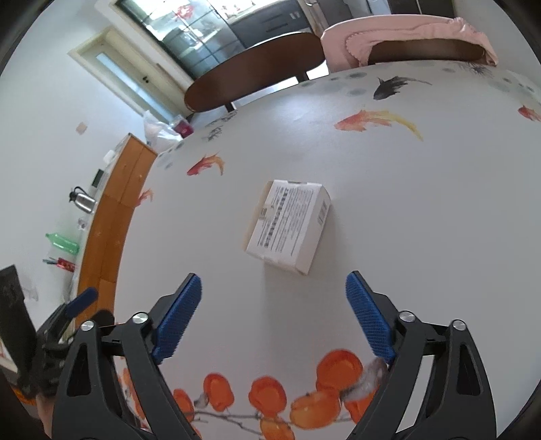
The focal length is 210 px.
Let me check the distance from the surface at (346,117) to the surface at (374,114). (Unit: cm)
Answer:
Roughly 4.9 cm
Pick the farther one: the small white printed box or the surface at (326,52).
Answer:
The surface at (326,52)
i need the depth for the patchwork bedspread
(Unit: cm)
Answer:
Not in view
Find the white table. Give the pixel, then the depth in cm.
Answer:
(422,210), 19.3 cm
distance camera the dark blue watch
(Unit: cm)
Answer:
Can't see any dark blue watch
